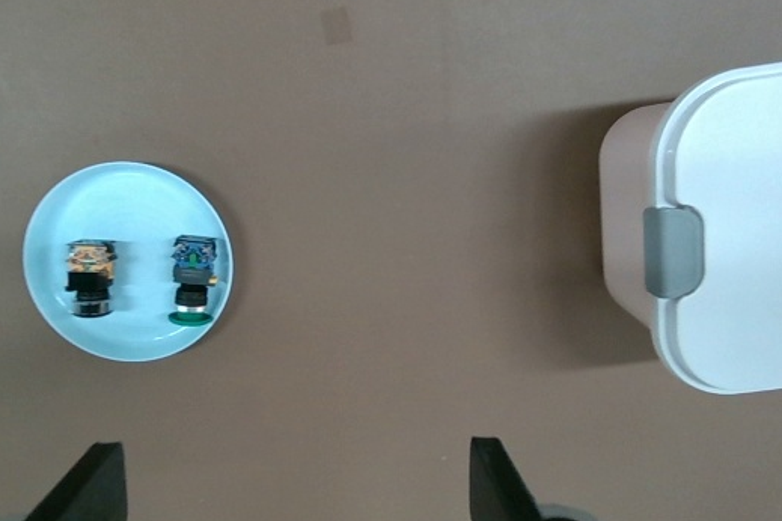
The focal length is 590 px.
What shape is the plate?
Round

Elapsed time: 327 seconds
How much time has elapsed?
327 seconds have elapsed.

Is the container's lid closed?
Yes, the lid appears closed.

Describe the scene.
A light blue plate holding two small mechanical or electronic parts sits on a plain brown surface. On the right is a container with a white lid and a grey latch, partly out of frame. Two dark gripper fingers show at the bottom edge.

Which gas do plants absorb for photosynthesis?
Carbon dioxide

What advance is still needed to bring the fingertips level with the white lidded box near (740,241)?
23.9cm

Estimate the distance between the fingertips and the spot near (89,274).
40.5cm

